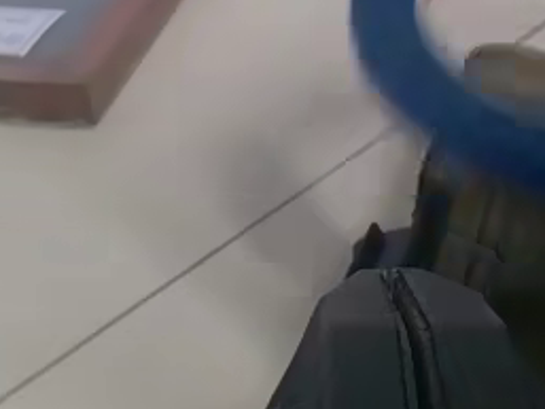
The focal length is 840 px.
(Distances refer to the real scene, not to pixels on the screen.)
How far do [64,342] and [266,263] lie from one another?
59 millimetres

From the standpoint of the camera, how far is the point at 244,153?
11.12 inches

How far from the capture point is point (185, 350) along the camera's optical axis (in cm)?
21.7

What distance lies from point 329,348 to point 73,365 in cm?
15.7

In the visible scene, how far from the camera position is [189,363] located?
0.213 meters

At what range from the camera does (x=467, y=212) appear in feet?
0.746

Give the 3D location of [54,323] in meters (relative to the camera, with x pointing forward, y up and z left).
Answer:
(0.229, -0.032, 0.059)

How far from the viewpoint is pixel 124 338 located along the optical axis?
8.74 inches

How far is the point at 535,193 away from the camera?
0.174 meters

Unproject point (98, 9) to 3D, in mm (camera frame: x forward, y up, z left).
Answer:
(344, 78, 69)

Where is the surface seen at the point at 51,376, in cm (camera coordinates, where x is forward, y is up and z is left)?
(21.3, -4.4, 5.5)

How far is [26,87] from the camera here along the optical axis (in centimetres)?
30.6

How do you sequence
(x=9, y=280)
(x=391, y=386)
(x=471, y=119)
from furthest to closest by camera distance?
(x=9, y=280) > (x=471, y=119) > (x=391, y=386)

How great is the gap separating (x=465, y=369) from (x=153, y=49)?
0.963 feet

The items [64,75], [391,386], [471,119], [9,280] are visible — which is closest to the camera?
[391,386]

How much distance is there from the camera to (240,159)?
28.1 cm

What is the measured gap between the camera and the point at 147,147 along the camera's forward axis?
0.290 meters

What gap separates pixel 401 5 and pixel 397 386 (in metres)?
0.144

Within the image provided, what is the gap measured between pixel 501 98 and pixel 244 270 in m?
0.092

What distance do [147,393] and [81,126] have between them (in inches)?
5.07

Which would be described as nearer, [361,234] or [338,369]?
[338,369]

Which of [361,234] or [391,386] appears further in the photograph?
[361,234]
